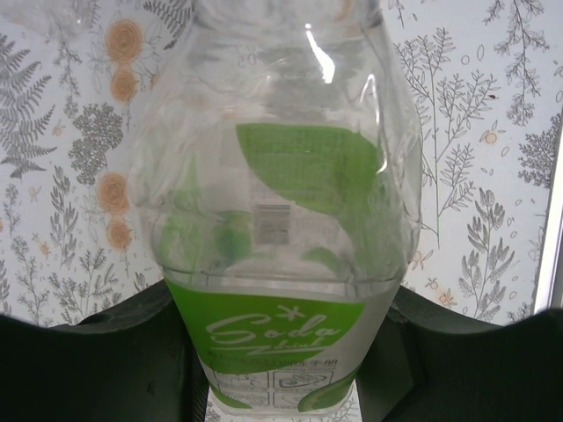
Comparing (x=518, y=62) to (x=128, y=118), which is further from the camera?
(x=128, y=118)

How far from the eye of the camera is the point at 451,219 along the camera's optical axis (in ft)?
0.90

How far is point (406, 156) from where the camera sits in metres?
0.28

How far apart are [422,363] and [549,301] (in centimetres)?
27.9

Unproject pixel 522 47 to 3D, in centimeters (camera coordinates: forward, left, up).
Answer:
(25.1, -18.0, 12.1)

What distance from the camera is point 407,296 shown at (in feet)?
0.30

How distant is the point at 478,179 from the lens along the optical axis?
266 mm

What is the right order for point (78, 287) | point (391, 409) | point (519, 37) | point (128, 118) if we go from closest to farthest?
point (391, 409) < point (519, 37) < point (128, 118) < point (78, 287)

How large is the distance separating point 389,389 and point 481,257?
0.772 feet

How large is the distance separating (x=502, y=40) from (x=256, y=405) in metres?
0.29

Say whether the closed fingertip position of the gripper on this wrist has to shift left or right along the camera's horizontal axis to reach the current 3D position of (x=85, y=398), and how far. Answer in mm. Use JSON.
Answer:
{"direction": "left", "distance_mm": 33}

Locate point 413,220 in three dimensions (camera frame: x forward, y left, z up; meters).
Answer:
(0.283, -0.112, -0.007)

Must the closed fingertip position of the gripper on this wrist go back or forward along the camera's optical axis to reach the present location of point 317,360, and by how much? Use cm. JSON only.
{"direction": "back", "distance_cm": 6.2}

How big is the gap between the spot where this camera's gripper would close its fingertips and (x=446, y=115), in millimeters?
199

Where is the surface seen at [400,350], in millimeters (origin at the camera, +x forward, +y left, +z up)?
(70, -25, -28)

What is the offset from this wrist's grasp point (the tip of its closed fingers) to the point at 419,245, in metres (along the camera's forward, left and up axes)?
(0.132, -0.114, -0.009)

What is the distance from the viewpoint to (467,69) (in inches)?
10.26

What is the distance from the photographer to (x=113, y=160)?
34.3cm

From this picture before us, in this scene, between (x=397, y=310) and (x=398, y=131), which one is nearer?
(x=397, y=310)

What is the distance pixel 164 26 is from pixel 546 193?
0.35 metres

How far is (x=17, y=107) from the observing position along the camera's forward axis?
0.36m

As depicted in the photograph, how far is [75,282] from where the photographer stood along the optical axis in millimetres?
368

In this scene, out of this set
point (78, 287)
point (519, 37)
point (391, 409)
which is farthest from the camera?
point (78, 287)

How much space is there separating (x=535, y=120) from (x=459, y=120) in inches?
2.04

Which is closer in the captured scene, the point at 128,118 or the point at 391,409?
the point at 391,409

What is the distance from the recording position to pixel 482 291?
273 mm

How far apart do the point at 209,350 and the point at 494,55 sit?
290mm
